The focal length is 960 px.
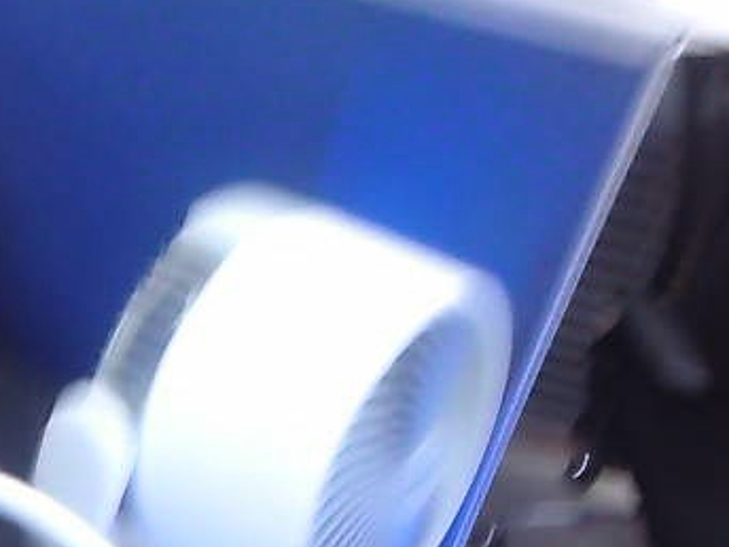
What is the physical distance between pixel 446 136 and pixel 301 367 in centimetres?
27.6

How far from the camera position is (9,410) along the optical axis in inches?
27.91

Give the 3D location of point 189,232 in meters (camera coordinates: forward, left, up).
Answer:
(0.475, 0.087, 0.021)

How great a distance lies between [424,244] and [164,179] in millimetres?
191

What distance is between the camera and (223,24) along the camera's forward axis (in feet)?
2.058

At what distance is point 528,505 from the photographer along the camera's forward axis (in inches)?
74.70

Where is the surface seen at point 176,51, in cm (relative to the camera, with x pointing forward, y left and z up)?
(64.1, 12.5, 14.8)

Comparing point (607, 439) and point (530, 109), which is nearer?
point (530, 109)

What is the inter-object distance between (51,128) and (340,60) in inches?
8.56

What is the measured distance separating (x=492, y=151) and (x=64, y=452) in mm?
338

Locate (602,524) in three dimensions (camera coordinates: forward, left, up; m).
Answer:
(1.972, -0.472, -0.503)

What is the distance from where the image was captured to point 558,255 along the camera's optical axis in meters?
0.661

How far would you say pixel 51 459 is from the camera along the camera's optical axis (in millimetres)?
450

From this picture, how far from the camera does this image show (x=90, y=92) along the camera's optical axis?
66.3cm

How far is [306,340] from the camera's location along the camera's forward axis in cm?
41.0

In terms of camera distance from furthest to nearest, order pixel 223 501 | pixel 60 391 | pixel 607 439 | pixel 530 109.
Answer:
pixel 607 439
pixel 60 391
pixel 530 109
pixel 223 501

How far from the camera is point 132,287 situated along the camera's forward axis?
0.724m

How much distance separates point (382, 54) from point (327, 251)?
217 mm

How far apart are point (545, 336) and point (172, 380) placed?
1.124ft

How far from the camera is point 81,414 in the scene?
0.441m

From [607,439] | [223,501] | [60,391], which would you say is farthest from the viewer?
[607,439]

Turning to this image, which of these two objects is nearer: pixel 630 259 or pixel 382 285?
pixel 382 285

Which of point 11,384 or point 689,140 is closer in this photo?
point 11,384
